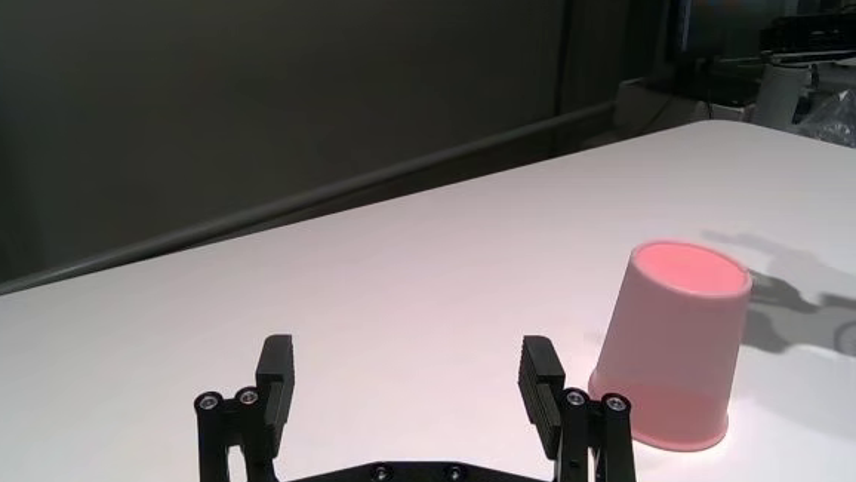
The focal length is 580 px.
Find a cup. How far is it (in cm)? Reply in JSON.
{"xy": [676, 328], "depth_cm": 24.9}
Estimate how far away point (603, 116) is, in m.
1.36
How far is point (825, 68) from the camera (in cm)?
141.3
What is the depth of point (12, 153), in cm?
74.4
